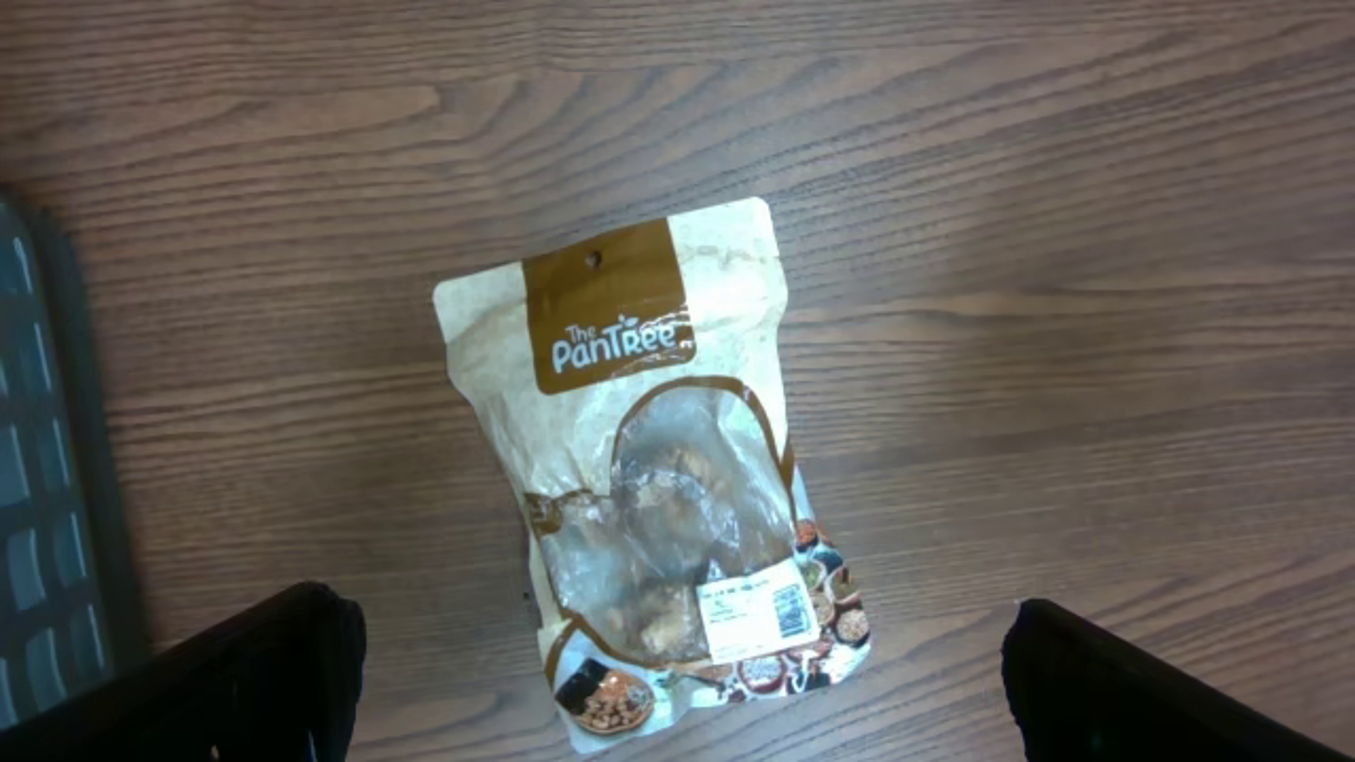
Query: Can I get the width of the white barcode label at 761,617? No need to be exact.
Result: Approx. 5 centimeters
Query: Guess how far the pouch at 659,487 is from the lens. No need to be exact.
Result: Approx. 30 centimeters
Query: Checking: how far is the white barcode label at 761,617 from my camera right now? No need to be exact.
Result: Approx. 30 centimeters
